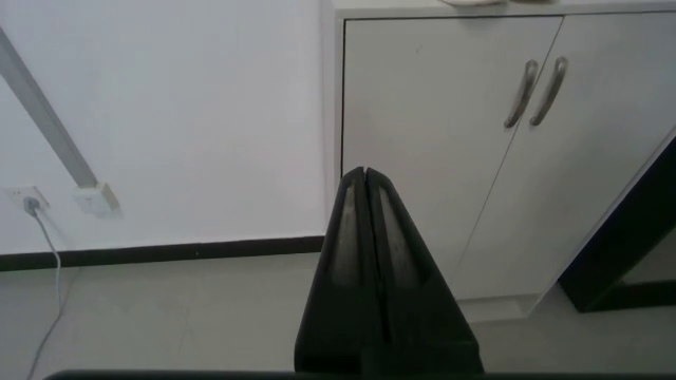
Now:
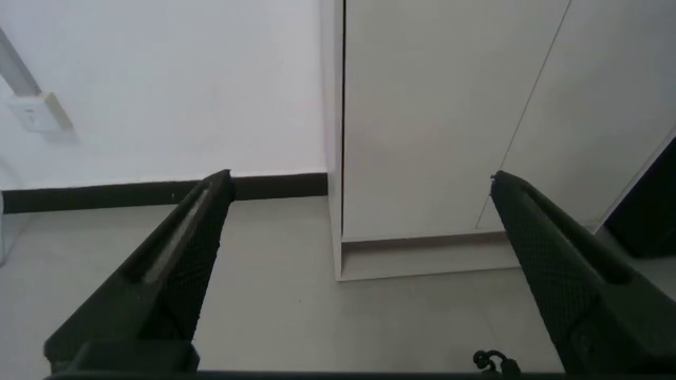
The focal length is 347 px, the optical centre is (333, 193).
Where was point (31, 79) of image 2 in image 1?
[91, 175]
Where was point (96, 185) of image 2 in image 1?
[134, 246]
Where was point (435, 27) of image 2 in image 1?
[404, 196]
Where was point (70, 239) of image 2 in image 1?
[113, 291]
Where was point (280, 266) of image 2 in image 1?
[287, 318]
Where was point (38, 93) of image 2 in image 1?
[96, 184]
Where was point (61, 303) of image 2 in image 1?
[113, 350]
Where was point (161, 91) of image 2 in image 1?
[193, 182]
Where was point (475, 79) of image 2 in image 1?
[434, 220]
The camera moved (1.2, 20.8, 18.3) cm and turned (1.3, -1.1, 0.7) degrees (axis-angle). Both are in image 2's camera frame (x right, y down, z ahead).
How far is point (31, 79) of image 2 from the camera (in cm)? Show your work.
In image 1: (91, 175)
Lens distortion: small
With the camera's turn undone = (91, 175) rotated by (-1.3, 1.1, -0.7) degrees = (101, 186)
Disparity in y = 186 - 79 = 107 px
Pixels from centre = 186 - 193 = -7 px
Depth = (focal length × move down - pixels from centre × move ahead) / disparity = (347 × 20.8 - (-7) × 18.3) / 107 = (7217.6 - (-128.1)) / 107 = 7345.7 / 107 = 68.7 cm
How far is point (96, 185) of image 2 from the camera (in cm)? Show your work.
In image 1: (134, 246)
Lens distortion: small
With the camera's turn undone = (134, 246) rotated by (-1.3, 1.1, -0.7) degrees = (143, 256)
Disparity in y = 256 - 185 = 71 px
Pixels from centre = 256 - 193 = 63 px
Depth = (focal length × move down - pixels from centre × move ahead) / disparity = (347 × 20.8 - 63 × 18.3) / 71 = (7217.6 - 1152.9) / 71 = 6064.7 / 71 = 85.4 cm
